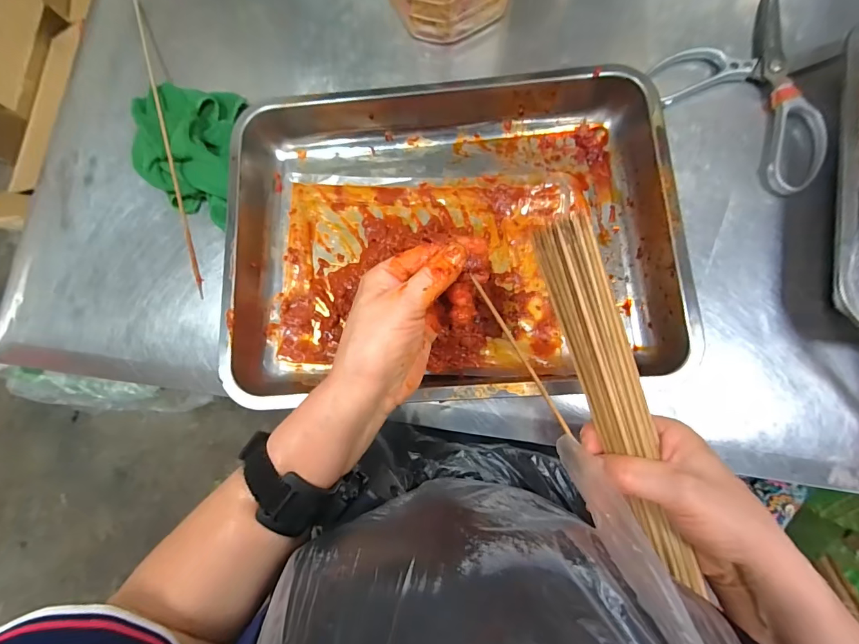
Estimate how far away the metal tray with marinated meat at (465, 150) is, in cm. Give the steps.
Opposite edges: (222, 277), (683, 229)
Actual span ≈ 42.5 cm
Span in the image = √((683 - 222)² + (277 - 229)²) = 463 px
Focal length ≈ 410 px
Distance from the camera = focal length · actual span / span in the image = 410 · 42.5 / 463 = 37.6 cm
